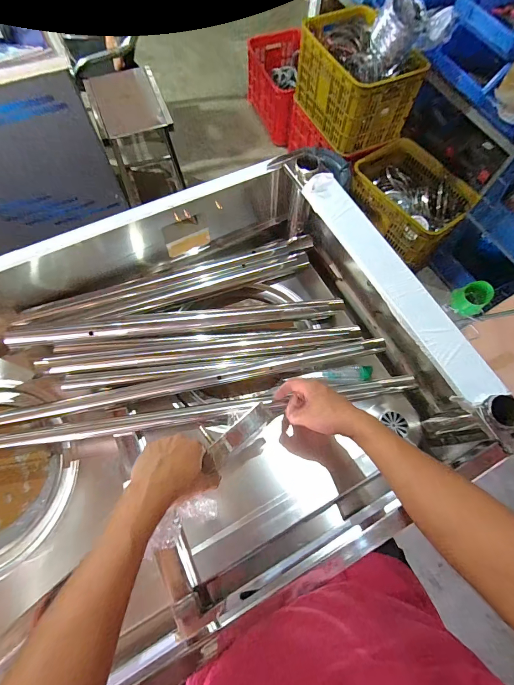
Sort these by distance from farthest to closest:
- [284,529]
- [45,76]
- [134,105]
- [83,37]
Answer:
[83,37], [134,105], [45,76], [284,529]

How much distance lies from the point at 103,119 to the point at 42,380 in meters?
1.111

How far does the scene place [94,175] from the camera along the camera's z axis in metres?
1.322

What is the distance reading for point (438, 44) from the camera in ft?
4.308

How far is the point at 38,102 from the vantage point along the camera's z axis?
102.2 centimetres

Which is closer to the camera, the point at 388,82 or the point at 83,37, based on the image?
the point at 388,82

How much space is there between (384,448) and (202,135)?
2.258 metres

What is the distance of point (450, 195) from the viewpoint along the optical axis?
1576 millimetres

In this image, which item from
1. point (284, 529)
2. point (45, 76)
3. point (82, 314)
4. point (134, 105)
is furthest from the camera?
point (134, 105)

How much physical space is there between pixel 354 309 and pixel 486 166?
1.215 meters

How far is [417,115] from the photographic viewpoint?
5.375ft

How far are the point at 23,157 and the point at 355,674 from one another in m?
1.530

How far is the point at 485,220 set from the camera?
1.408m

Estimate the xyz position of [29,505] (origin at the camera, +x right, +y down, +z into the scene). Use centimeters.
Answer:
(-41.3, 29.7, 60.2)

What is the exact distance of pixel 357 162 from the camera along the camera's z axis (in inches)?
62.39

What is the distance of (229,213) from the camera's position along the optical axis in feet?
2.766

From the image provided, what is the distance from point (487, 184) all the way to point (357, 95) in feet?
2.309

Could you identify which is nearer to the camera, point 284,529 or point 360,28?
point 284,529

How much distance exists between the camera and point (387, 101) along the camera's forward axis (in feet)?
4.673

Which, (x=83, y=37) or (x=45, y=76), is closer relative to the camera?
(x=45, y=76)

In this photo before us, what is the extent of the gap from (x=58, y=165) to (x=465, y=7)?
1.575m

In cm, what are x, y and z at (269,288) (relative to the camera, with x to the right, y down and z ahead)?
(2.8, -12.3, 76.3)

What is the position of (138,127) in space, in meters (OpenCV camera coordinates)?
(-0.461, -0.838, 1.288)
